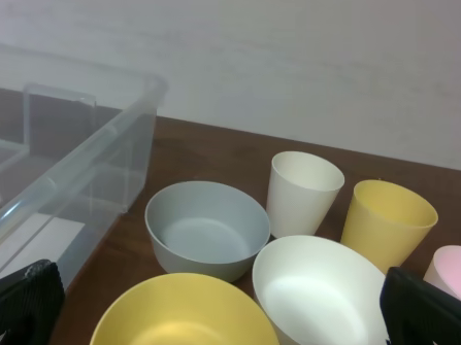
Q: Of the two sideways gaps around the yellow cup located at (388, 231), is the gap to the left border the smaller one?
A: no
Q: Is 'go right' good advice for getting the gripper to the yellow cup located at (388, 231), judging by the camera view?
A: yes
